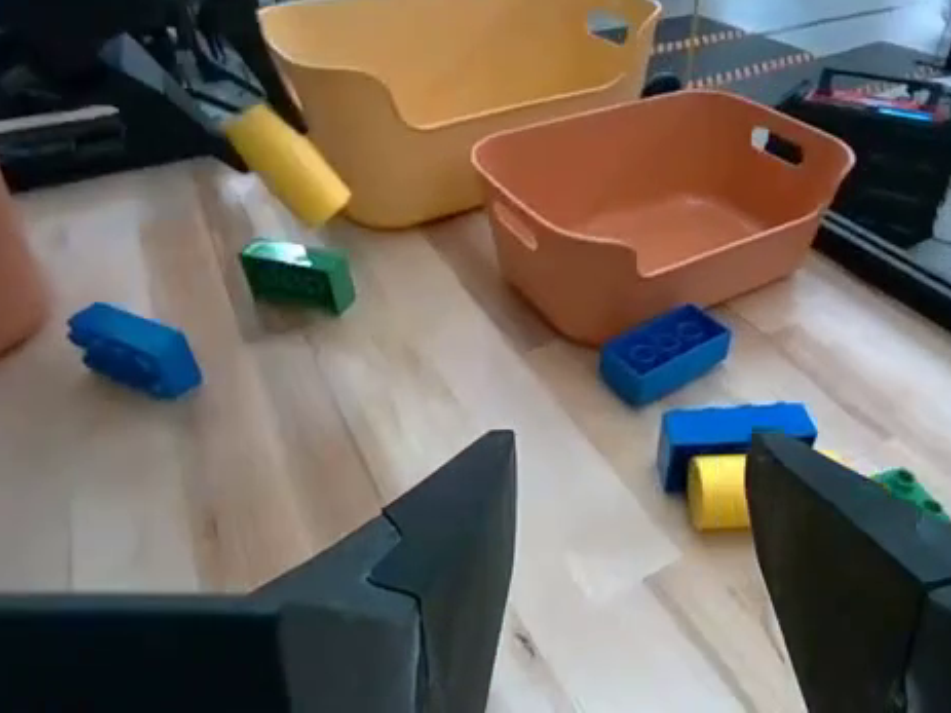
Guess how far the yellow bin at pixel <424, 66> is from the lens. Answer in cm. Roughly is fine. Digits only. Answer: 58
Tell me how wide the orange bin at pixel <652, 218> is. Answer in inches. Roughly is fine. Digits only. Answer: 8
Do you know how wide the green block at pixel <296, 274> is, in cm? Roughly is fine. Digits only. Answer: 4
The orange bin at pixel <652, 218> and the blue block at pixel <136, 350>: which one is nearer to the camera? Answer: blue block
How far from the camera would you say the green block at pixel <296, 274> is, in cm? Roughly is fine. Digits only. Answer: 39
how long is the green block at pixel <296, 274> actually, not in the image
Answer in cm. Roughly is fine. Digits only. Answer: 7
